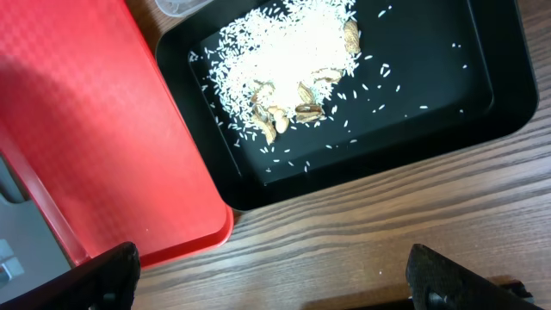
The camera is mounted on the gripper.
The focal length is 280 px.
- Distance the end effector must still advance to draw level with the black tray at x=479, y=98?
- 16.1 cm
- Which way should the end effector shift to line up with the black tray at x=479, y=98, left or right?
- right
